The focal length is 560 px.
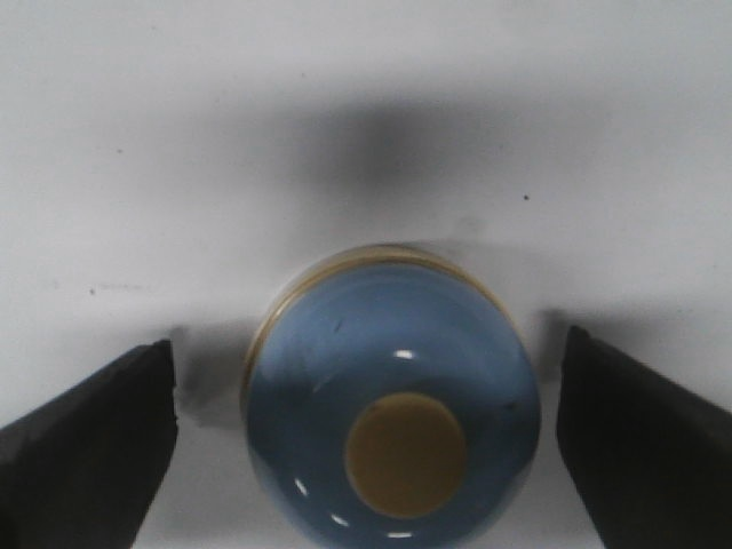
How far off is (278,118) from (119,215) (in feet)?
0.143

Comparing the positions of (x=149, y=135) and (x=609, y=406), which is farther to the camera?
(x=149, y=135)

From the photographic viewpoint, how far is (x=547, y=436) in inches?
5.50

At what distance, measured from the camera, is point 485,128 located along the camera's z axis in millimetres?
136

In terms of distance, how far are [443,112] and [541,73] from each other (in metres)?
0.026

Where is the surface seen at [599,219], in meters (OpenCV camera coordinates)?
(0.057, -0.007, 0.139)

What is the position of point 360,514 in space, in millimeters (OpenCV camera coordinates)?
(-1, 47, 99)

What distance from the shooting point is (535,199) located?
13.8 centimetres

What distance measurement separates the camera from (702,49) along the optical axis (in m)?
0.138

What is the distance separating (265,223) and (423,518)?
72 mm

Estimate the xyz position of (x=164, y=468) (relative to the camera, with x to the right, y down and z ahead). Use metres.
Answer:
(-0.040, 0.043, 0.112)

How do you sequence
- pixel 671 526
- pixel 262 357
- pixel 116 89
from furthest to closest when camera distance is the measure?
pixel 116 89, pixel 262 357, pixel 671 526

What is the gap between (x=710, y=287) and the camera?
14.1cm

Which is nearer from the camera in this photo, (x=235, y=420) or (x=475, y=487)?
(x=475, y=487)

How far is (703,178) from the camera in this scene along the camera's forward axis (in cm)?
14.0

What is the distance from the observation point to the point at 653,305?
5.52 inches

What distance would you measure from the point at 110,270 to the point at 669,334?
137 mm

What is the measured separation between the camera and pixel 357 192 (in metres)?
0.135

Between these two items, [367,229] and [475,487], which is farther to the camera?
[367,229]

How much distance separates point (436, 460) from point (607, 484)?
0.109 feet

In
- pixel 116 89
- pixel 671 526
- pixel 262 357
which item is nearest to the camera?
pixel 671 526

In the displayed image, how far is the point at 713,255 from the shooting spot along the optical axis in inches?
5.53
